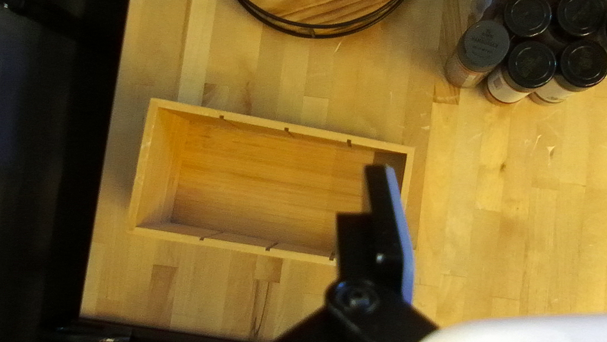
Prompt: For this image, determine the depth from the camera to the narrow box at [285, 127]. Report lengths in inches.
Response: 22.1 inches

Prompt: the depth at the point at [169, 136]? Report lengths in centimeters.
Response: 58.8 centimeters

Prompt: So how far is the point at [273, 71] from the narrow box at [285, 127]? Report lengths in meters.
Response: 0.116 meters

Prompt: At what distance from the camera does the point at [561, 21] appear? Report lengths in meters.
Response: 0.524 meters

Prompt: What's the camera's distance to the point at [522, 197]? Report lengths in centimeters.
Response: 62.2 centimeters

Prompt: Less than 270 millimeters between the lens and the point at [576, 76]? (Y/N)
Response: N

